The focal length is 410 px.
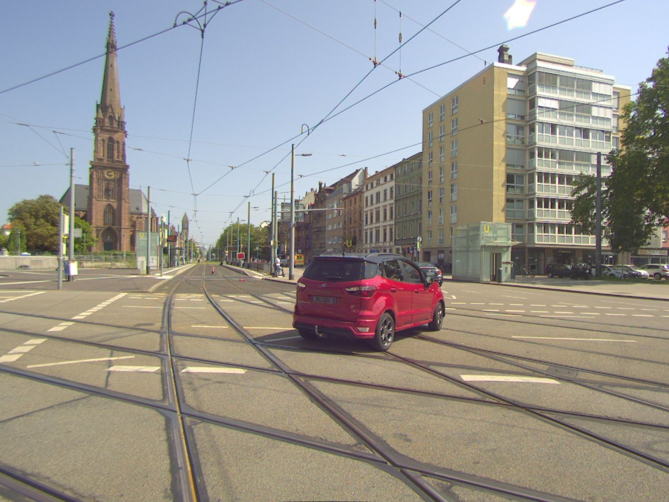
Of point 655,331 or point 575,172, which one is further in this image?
point 575,172

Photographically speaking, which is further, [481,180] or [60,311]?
[481,180]

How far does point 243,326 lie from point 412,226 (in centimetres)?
5625

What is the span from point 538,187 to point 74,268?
147 feet

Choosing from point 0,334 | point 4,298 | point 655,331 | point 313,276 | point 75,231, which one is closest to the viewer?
point 313,276

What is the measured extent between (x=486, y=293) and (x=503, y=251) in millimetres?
15179

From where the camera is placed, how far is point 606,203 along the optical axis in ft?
141

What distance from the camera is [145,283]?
790 inches

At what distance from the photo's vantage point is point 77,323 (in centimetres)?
922

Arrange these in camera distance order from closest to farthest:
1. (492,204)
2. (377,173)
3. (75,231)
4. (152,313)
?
(152,313)
(75,231)
(492,204)
(377,173)

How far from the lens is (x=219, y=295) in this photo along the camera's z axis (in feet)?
52.8

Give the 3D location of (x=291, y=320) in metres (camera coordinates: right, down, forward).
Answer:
(-0.69, 1.06, 6.58)

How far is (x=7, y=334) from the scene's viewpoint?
7744 mm

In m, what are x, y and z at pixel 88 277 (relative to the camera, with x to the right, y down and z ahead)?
(-15.43, 1.62, 25.58)

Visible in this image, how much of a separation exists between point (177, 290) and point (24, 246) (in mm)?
78609

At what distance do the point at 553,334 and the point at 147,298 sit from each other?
42.1 ft

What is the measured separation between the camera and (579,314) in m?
11.5

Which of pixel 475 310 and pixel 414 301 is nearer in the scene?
pixel 414 301

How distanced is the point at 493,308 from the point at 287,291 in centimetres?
844

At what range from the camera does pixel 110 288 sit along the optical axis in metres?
18.2

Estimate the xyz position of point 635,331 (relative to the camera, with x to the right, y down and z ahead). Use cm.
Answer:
(653, 166, 897)

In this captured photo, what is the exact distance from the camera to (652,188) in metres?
39.3

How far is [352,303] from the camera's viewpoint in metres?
6.31
